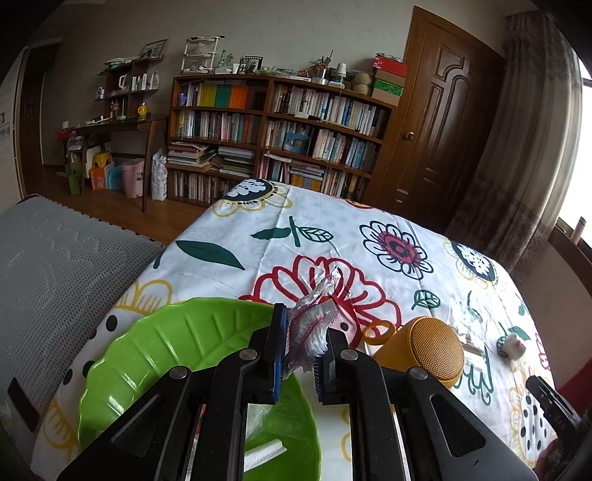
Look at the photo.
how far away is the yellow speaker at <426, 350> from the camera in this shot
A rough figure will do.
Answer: The depth is 14cm.
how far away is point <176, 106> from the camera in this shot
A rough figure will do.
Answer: The depth is 131cm.
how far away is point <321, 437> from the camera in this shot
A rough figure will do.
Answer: The depth is 14cm.
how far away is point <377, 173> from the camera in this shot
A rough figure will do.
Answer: The depth is 149cm.
